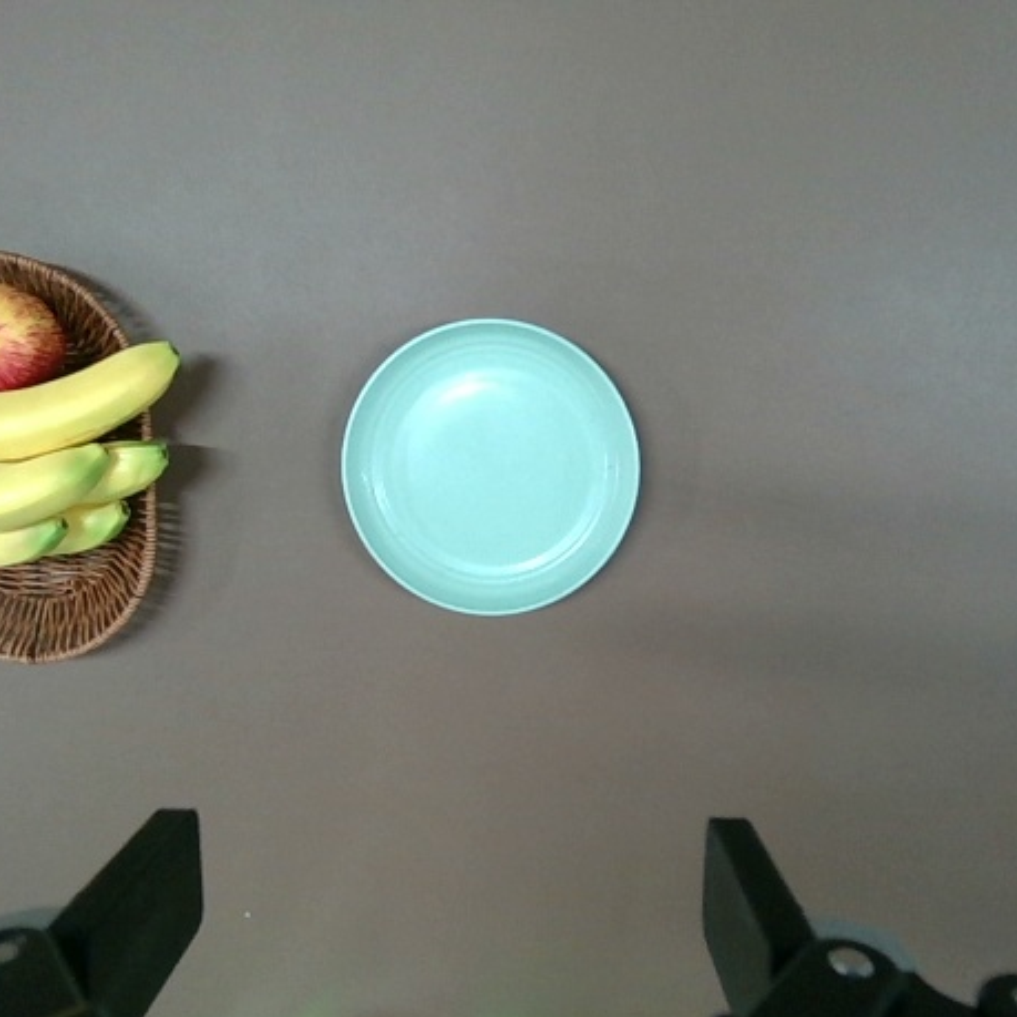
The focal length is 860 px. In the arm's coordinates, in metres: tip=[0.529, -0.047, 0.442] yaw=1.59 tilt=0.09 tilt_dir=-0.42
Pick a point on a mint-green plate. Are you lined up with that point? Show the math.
Mint-green plate: pixel (488, 442)
Where the gripper would land: (517, 524)
Offset right in the image ~ -0.019 m
Offset up in the image ~ 0.057 m
Image right, in the arm's axes = (cos(yaw), sin(yaw)) = (cos(1.59), sin(1.59)) = (-0.019, 1.000)
Image up, in the arm's axes = (-sin(yaw), cos(yaw)) = (-1.000, -0.019)
Move = offset right * image right + offset up * image up = -0.019 * (-0.019, 1.000) + 0.057 * (-1.000, -0.019) = (-0.057, -0.020) m
New position = tip + move = (0.529, -0.047) + (-0.057, -0.020) = (0.472, -0.067) m
Length of the move = sqrt((-0.057)**2 + (-0.020)**2) = 0.060 m
Lined up (within 0.02 m)? 0.060 >= 0.02, so no
